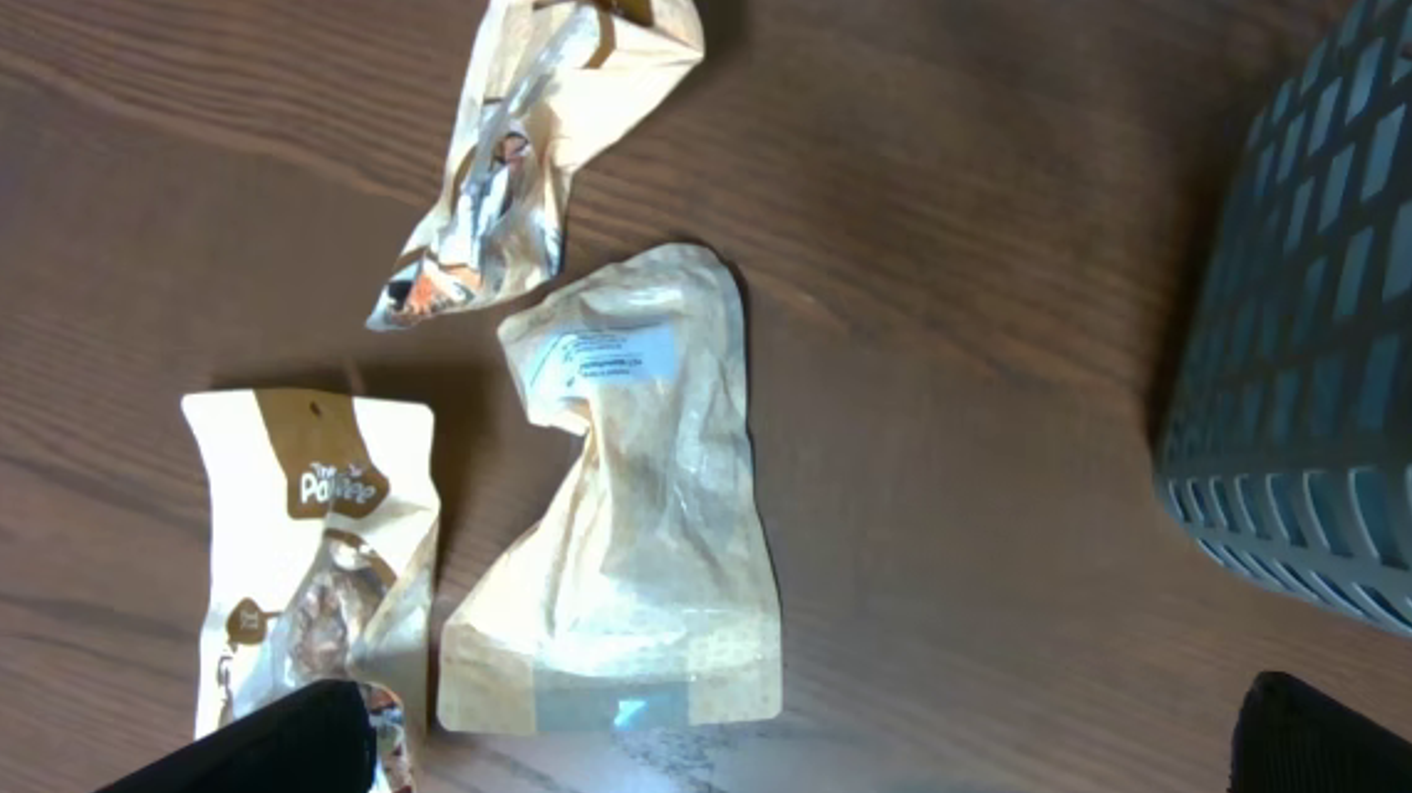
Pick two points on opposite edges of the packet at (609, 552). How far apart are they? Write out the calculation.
Real span ≈ 21.1 cm
Edge pixels: (609, 266), (609, 727)
Span in the image = 727 - 266 = 461 px
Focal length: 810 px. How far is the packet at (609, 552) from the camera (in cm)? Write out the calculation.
Depth = focal length × real span / span in the image = 810 × 21.1 / 461 = 37.1 cm
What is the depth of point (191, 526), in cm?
40.4
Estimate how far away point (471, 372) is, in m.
0.401
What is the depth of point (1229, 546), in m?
0.294
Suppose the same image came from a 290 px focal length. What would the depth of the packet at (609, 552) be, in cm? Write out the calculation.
Depth = focal length × real span / span in the image = 290 × 21.1 / 461 = 13.3 cm
